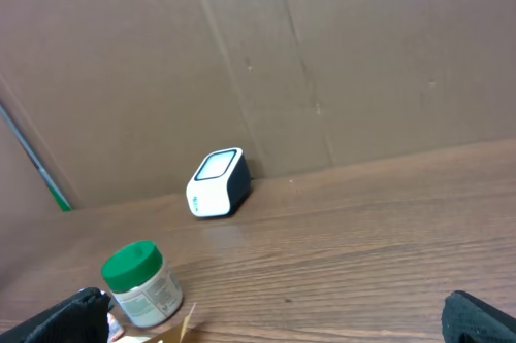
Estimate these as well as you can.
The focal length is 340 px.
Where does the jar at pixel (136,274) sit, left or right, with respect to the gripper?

left

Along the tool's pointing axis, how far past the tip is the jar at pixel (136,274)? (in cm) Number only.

21.9

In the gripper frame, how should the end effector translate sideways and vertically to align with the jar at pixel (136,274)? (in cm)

left by 16.3 / down by 17.2

